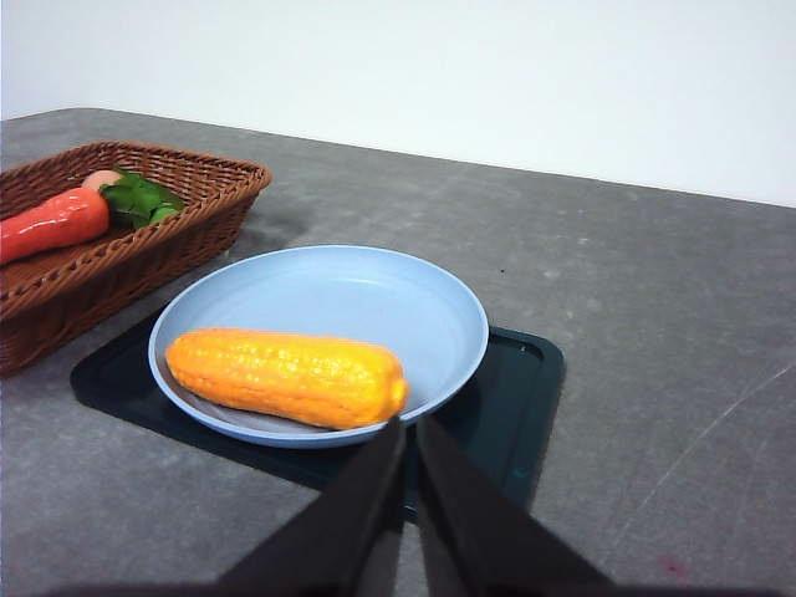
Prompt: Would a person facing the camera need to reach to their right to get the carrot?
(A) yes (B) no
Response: A

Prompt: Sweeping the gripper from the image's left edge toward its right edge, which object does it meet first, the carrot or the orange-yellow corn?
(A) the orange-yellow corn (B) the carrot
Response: B

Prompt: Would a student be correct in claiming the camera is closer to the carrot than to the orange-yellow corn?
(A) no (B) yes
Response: A

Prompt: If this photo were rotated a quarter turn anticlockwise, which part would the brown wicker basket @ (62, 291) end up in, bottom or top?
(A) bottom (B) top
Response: A

